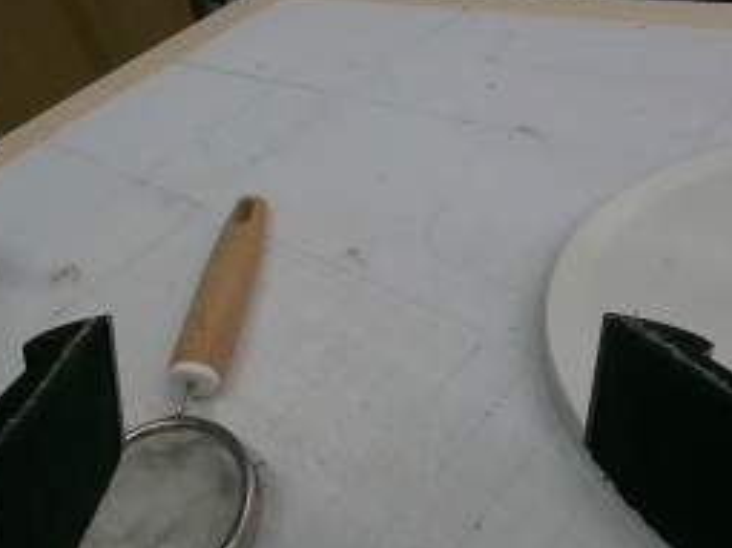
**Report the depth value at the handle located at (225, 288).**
27.0 cm

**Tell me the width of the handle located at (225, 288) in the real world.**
2.1 cm

